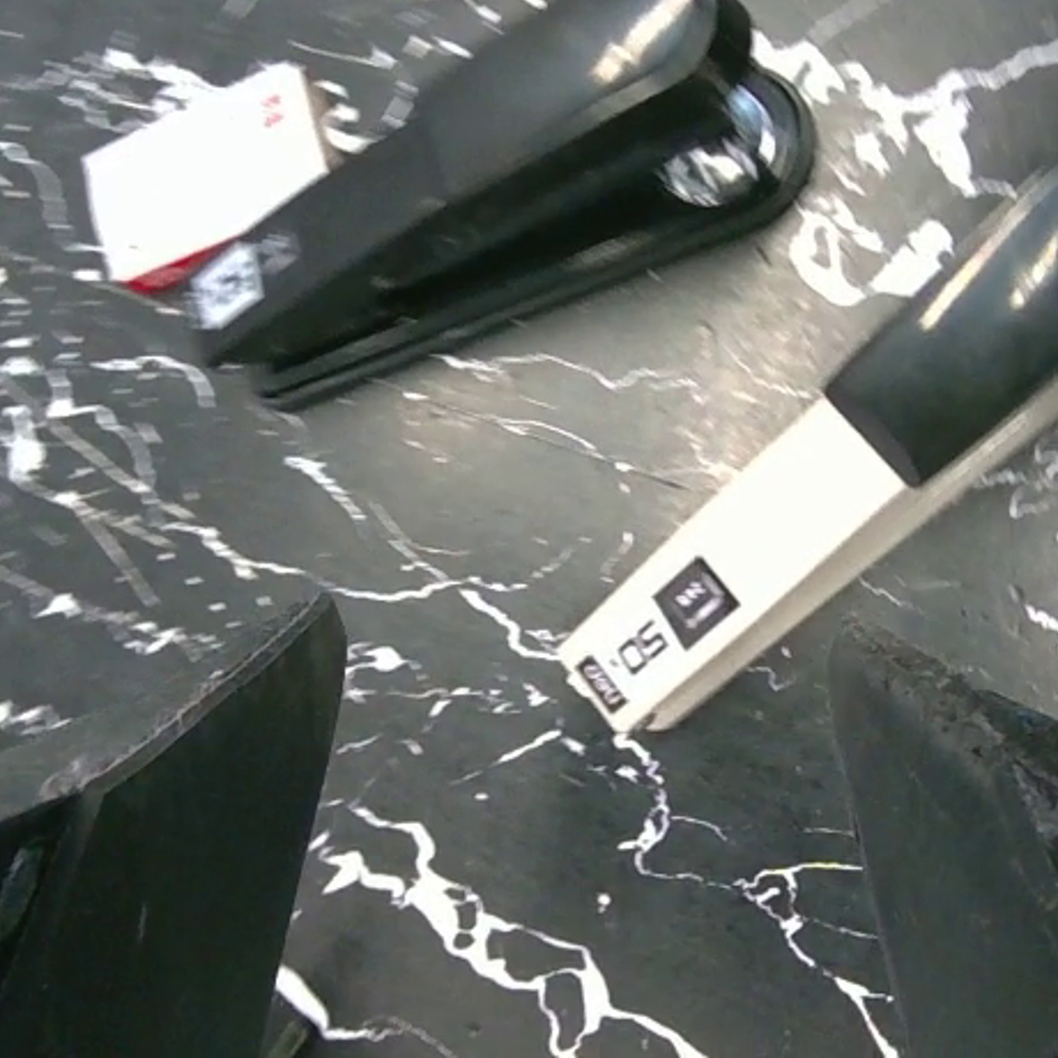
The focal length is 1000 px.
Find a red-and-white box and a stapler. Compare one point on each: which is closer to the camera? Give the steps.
Red-and-white box: pixel (215, 162), depth ≈ 26.7 cm
Stapler: pixel (601, 148), depth ≈ 19.4 cm
Comparison: 19.4 < 26.7
Closer to the camera: stapler
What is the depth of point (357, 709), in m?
0.262
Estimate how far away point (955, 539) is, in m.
0.225
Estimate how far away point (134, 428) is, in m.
0.284
